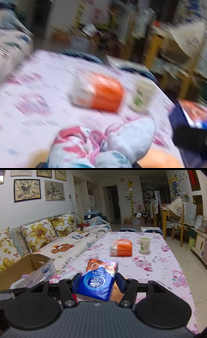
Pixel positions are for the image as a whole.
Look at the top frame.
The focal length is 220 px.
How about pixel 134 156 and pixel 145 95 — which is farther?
pixel 145 95

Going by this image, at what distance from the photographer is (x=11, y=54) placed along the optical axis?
1.157 metres

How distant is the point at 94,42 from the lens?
12.550 feet

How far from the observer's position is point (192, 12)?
107.19 inches

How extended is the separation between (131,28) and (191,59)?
33.81 inches

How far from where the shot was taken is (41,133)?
1.194ft

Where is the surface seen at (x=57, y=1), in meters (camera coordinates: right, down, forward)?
(-0.779, -1.467, 3.651)

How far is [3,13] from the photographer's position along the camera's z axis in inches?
64.14

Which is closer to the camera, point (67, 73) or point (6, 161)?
point (6, 161)

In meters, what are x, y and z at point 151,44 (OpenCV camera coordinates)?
(0.480, -0.404, 2.158)

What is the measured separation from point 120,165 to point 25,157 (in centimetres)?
22.2

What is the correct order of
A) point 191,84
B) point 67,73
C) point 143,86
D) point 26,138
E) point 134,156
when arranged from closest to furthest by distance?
point 134,156 < point 26,138 < point 143,86 < point 67,73 < point 191,84

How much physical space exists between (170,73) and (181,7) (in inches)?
57.67

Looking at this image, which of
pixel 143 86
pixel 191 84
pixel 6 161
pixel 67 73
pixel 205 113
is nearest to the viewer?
pixel 205 113

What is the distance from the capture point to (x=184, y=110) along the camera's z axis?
0.161 meters

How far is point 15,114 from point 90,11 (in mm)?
3624

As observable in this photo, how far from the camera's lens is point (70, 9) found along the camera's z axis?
3.720 m

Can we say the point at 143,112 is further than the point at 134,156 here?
Yes

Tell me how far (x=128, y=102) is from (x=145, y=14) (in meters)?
1.784

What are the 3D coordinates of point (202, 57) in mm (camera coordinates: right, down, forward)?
(880, -257, 1829)

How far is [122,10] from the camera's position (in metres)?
4.134

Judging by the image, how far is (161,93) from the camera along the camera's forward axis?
0.882m

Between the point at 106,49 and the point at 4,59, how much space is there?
3002 mm
